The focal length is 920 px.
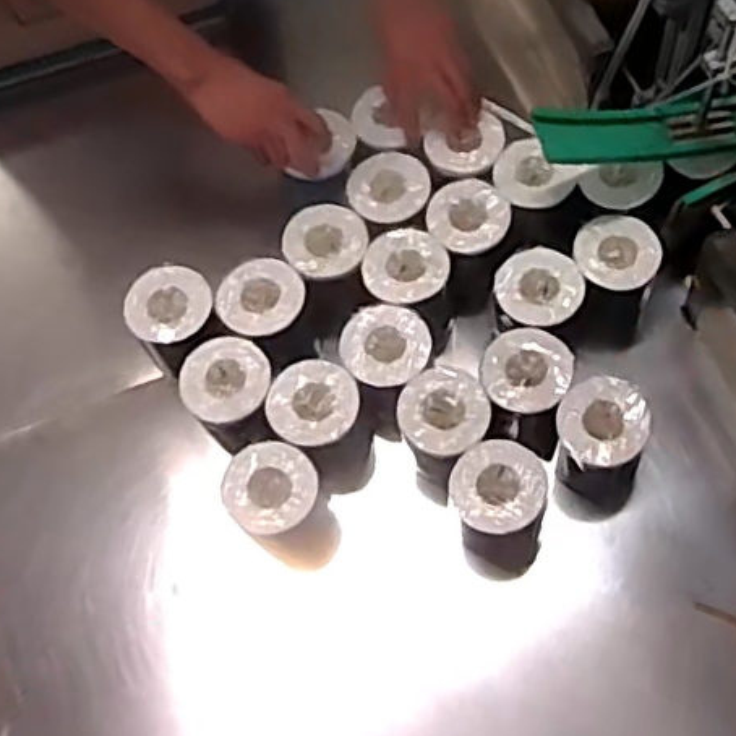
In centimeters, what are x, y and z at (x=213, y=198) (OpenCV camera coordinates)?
(-20.6, -22.9, 129.8)

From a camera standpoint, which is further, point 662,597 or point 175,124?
point 175,124

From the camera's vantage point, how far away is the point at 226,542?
104.4 cm

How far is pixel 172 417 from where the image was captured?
1.081m

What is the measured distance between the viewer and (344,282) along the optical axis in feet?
3.276

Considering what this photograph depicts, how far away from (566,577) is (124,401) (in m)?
0.550

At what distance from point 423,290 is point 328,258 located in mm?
113

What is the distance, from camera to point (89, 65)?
1284mm

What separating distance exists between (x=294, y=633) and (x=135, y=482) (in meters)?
0.243

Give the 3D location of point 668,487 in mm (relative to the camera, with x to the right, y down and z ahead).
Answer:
(329, 131, 970)

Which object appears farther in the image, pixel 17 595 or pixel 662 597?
pixel 17 595

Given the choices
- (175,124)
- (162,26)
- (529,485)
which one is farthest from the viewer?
(175,124)

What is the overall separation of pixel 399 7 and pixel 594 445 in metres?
0.518

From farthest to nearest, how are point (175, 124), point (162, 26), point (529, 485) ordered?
1. point (175, 124)
2. point (162, 26)
3. point (529, 485)

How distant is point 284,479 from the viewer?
2.994 ft

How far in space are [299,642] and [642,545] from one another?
38.5cm

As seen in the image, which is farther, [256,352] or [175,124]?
[175,124]

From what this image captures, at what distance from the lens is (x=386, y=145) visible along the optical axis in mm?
1078

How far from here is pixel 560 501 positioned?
101.5cm

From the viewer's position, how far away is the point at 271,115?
1.011 metres

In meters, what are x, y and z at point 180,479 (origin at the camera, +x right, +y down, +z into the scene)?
(-0.203, 0.125, 1.042)

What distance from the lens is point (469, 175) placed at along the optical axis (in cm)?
102.7

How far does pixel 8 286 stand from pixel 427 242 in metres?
0.545
